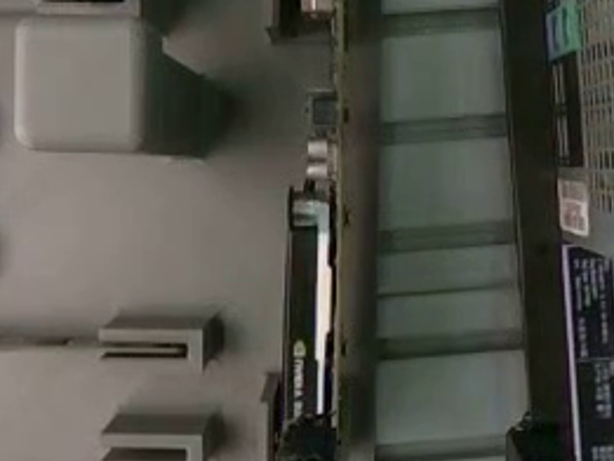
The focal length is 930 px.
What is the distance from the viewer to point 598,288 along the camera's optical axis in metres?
0.32

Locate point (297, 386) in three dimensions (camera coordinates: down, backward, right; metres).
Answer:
(0.044, -0.267, -0.002)

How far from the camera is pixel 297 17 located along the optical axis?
0.31 metres

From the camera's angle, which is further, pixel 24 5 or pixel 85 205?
pixel 85 205

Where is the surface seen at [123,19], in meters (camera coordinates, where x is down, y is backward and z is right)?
(-0.045, -0.197, -0.039)

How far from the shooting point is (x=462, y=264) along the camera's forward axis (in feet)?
1.12

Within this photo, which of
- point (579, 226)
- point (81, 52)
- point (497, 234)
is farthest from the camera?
point (497, 234)

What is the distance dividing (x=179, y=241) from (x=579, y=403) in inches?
6.09

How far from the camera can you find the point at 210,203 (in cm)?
33.9

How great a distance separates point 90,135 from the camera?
7.81 inches

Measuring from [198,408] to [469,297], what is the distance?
0.351ft

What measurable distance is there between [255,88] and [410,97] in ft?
0.19

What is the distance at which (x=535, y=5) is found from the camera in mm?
314

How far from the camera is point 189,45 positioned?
336 millimetres

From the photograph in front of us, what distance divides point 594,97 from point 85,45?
14.9cm

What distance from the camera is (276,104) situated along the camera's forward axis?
1.101ft

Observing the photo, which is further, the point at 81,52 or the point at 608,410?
the point at 608,410

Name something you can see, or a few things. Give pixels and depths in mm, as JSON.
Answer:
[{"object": "gpu", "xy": [307, 311], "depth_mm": 265}, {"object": "tray", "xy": [69, 252], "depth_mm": 343}]
